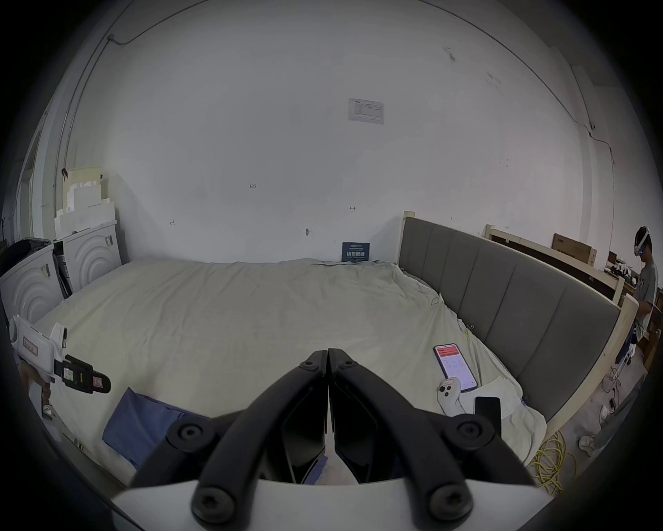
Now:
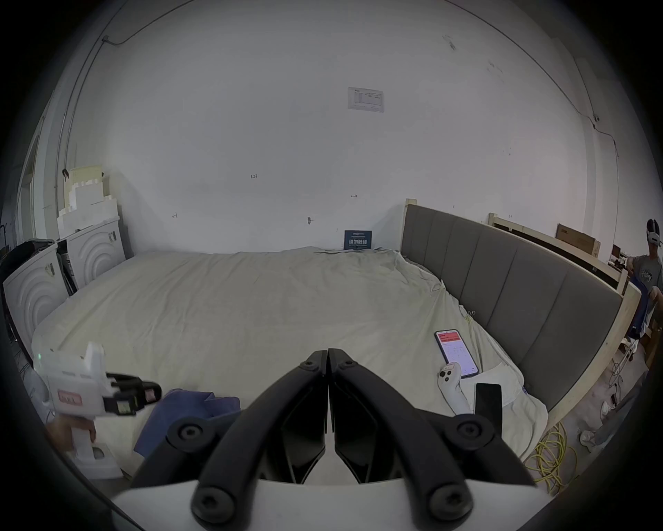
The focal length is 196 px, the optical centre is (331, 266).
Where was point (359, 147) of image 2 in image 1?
[359, 159]
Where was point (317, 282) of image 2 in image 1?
[315, 295]
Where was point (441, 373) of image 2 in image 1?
[441, 388]
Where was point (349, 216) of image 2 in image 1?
[347, 228]
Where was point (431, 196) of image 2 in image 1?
[429, 208]
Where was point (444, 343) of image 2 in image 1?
[444, 358]
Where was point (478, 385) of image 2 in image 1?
[477, 398]
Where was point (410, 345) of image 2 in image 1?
[409, 360]
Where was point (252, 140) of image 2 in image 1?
[252, 150]
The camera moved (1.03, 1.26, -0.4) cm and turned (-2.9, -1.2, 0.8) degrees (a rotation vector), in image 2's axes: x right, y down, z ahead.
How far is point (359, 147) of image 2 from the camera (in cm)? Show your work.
Match in image 1: (359, 159)
Lens distortion: too large to triangulate
Estimated depth: about 102.1 cm
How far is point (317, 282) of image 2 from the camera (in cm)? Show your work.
Match in image 1: (315, 295)
Lens distortion: small
Without the rotation = (315, 295) rotated by (2.9, 1.2, -0.8) degrees = (320, 285)
Shift in x = 320 - 317 = 3 px, too small to triangulate
Estimated depth: about 76.6 cm
